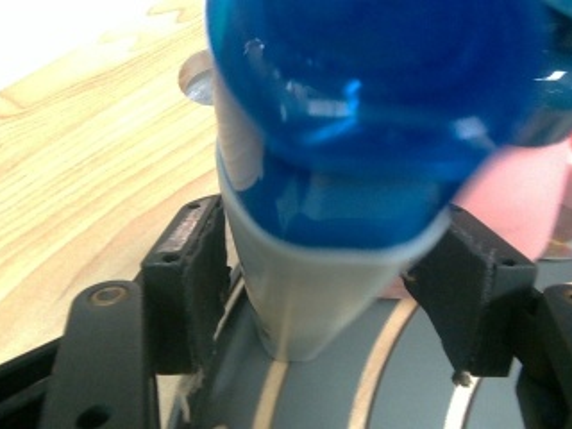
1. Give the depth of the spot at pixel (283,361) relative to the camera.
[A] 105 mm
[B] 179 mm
[B]
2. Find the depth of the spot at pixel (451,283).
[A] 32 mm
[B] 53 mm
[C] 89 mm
[C]
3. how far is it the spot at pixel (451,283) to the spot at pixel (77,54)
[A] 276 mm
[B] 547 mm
[A]
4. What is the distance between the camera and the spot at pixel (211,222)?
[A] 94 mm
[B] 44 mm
[A]
